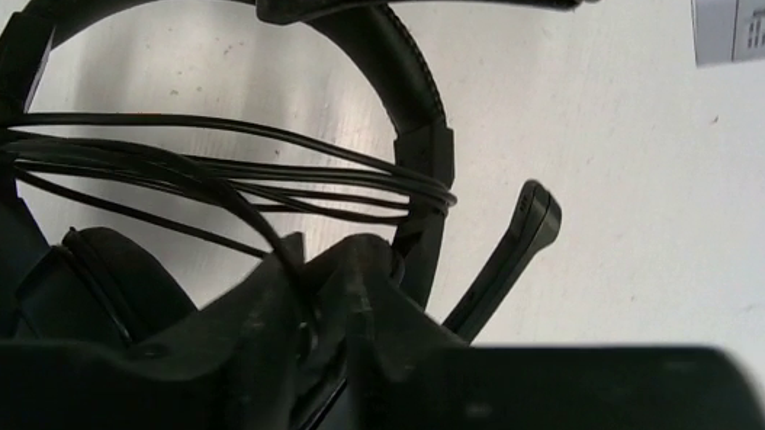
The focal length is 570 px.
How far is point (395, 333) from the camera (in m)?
0.085
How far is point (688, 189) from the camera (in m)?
0.433
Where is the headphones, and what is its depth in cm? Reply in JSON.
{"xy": [96, 288], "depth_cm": 14.3}
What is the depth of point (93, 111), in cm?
26.2
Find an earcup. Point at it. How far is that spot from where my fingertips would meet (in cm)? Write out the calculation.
Where the fingertips would meet: at (323, 250), depth ≈ 14.9 cm
Earcup: at (145, 295), depth ≈ 14.7 cm
Ahead = object depth − fingertip depth = 14.7 − 14.9 = -0.2 cm
Right of the fingertips ≈ -4.6 cm
Down from the fingertips ≈ 1.2 cm
Straight-line distance = √(ahead² + right² + down²) = √((-0.2)² + (-4.6)² + 1.2²) = 4.8 cm
